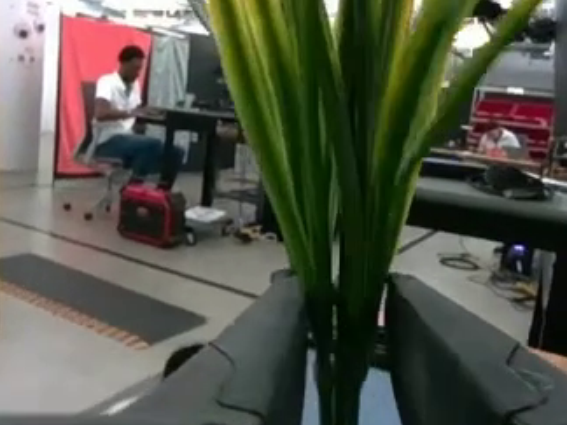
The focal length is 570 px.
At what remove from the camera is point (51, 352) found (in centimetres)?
234.0

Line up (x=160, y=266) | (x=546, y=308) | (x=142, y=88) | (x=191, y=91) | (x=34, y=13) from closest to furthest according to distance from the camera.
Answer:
(x=546, y=308) → (x=160, y=266) → (x=191, y=91) → (x=142, y=88) → (x=34, y=13)

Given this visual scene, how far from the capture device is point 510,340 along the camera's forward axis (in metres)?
0.076

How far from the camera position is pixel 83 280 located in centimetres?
314.4

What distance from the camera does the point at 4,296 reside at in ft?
9.242

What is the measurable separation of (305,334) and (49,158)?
18.661 ft

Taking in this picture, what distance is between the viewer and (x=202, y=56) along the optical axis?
3.819 m

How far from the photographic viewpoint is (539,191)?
0.866 metres

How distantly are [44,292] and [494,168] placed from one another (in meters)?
2.590

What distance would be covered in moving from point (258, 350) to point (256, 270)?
11.914ft

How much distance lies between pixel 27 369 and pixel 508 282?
2971mm

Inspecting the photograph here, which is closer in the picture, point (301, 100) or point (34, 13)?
point (301, 100)

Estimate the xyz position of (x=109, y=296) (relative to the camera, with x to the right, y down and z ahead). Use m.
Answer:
(-0.908, 0.437, 2.991)

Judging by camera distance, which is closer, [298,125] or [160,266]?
[298,125]

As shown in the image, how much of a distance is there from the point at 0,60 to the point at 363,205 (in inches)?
228.54

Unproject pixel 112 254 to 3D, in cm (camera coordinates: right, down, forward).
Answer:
(-108.5, 26.6, 364.1)

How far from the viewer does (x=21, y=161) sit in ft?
17.508

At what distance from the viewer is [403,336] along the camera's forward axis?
8.7cm

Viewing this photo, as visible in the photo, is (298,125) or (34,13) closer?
(298,125)

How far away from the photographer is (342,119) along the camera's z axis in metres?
0.091

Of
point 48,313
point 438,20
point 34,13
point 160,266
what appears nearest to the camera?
point 438,20

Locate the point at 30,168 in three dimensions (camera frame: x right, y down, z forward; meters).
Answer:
(-2.392, -0.417, 5.391)

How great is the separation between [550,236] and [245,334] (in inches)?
31.56
